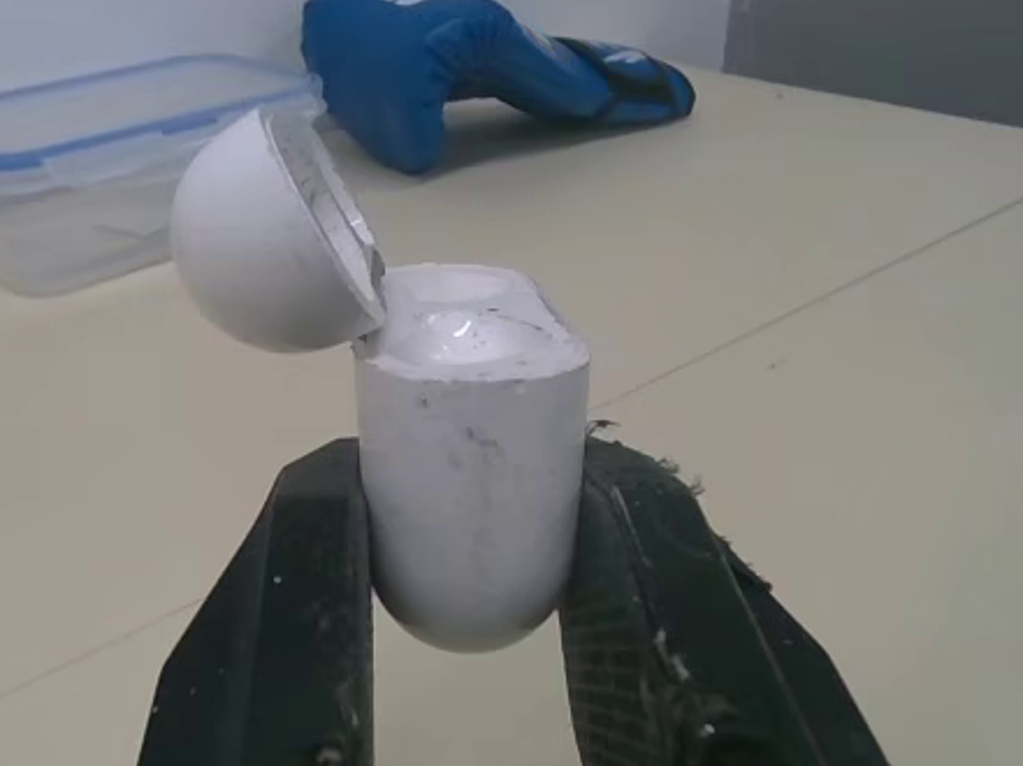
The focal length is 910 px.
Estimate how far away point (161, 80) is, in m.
0.586
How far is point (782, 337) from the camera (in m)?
0.384
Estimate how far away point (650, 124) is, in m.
0.675
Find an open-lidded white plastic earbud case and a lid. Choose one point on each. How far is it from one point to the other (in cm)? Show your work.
Open-lidded white plastic earbud case: pixel (469, 372), depth ≈ 7.3 cm
Lid: pixel (279, 261), depth ≈ 7.4 cm
Gap across the image ≈ 1.8 cm
Depth gap = 7.4 − 7.3 = 0.1 cm
Distance = √(gap across the image² + depth gap²) = √(1.8² + 0.1²) = 1.8 cm
